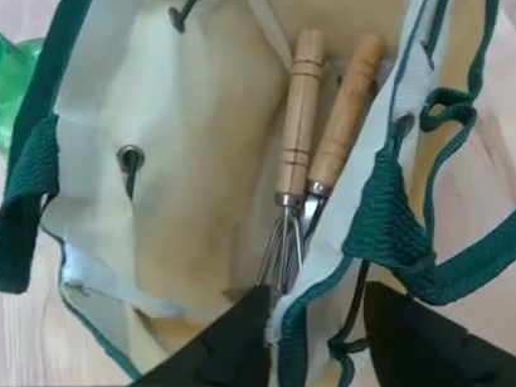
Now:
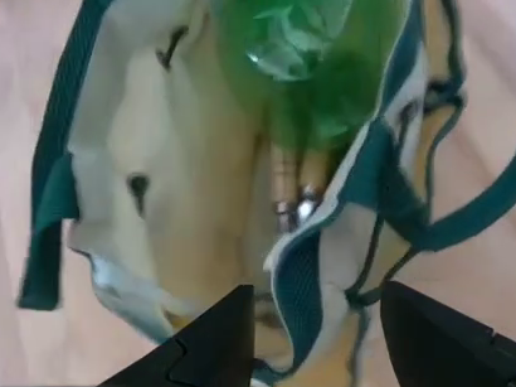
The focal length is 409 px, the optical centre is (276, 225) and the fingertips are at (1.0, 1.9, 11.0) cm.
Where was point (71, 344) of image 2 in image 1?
[48, 317]
